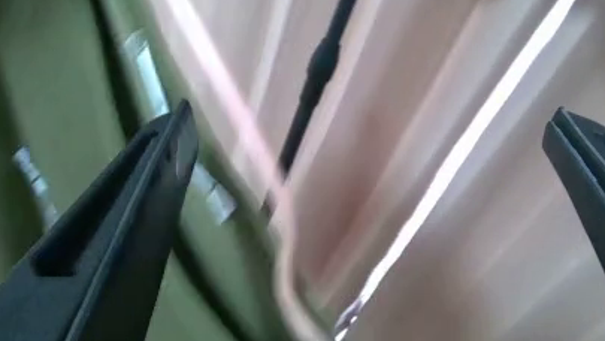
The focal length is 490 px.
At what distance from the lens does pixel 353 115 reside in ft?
2.71

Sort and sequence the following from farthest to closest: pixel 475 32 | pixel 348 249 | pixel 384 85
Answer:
1. pixel 348 249
2. pixel 384 85
3. pixel 475 32

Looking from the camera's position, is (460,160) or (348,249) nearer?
(460,160)

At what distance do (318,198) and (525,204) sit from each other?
44.8 centimetres

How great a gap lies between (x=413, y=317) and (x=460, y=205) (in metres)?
0.30

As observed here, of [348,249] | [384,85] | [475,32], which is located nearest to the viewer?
[475,32]

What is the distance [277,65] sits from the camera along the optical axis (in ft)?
2.90

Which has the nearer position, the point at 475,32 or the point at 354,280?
the point at 475,32

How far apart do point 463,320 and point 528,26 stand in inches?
20.36

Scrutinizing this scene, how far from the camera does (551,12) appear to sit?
1.657 feet

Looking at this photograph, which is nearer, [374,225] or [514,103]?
[514,103]

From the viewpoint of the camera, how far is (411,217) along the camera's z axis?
31.93 inches

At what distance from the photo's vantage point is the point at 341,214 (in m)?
0.96

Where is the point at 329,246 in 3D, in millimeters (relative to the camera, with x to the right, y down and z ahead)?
(60, 159, 1034)

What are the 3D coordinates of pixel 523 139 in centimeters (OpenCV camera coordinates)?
(28.4, -3.9, 60.0)

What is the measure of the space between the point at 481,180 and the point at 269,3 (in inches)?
17.82

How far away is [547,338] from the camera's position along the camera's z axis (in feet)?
2.34

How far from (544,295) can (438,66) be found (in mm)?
362

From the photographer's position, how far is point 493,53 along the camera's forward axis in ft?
1.89

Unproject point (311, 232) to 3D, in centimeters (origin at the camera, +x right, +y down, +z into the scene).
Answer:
(2.3, 13.5, 107.2)

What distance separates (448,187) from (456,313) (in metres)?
0.25

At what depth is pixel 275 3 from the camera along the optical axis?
2.648ft

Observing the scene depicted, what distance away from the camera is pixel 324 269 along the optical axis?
3.590 ft
